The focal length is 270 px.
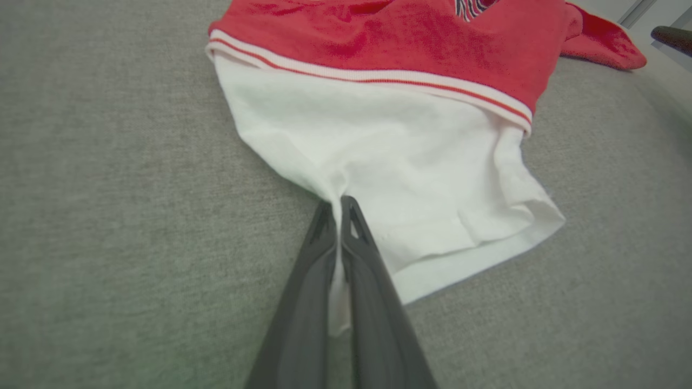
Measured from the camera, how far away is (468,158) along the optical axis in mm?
127

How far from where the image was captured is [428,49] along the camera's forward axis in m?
0.139

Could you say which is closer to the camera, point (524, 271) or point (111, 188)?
point (111, 188)

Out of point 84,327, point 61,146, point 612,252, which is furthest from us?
point 612,252

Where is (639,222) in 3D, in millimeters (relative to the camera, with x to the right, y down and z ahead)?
(165, 19, 141)

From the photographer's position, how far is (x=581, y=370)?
0.096m

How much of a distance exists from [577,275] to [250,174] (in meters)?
0.149

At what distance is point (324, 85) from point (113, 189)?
8.9 centimetres

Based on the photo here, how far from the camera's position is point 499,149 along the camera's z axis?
129 mm

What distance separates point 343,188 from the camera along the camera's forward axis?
0.356 feet

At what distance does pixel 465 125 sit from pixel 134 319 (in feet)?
0.489

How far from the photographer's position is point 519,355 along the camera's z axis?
9.4 cm

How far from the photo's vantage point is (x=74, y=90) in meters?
0.105

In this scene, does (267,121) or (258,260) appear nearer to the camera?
(258,260)

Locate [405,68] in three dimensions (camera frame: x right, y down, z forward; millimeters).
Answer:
(30, -61, 133)

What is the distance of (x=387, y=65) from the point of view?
0.437ft

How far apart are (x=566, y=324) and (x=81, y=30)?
0.260m

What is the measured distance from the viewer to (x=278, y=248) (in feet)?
0.308

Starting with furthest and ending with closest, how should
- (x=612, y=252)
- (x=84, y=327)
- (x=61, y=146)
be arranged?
(x=612, y=252)
(x=61, y=146)
(x=84, y=327)

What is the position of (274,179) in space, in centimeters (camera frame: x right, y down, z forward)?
(-2.9, -0.4, 10.7)

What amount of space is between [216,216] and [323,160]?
47 millimetres

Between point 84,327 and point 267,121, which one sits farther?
point 267,121

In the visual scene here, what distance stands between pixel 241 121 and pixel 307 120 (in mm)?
28
